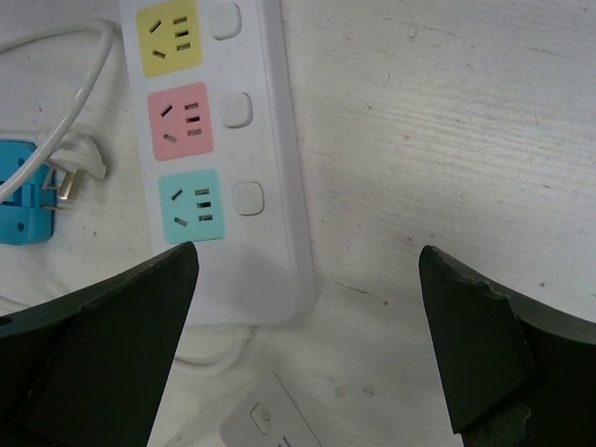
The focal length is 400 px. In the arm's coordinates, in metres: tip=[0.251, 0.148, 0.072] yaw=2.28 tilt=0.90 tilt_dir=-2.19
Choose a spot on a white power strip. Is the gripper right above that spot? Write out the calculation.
White power strip: at (257, 416)
Where the gripper would land: (344, 240)
Gap right in the picture ≈ -0.033 m
Gap up in the picture ≈ -0.082 m
Picture right, in the arm's axes = (cos(yaw), sin(yaw)) = (cos(2.28), sin(2.28)) = (-0.651, 0.759)
Picture up, in the arm's axes = (-sin(yaw), cos(yaw)) = (-0.759, -0.651)
Move = gap right · picture right + gap up · picture up = -0.033 · (-0.651, 0.759) + (-0.082) · (-0.759, -0.651) = (0.084, 0.028) m
Target = tip + move = (0.251, 0.148) + (0.084, 0.028) = (0.335, 0.176) m
Distance to move = √(0.084² + 0.028²) = 0.089 m
Lined up (within 0.02 m)? 0.089 ≥ 0.02, so no
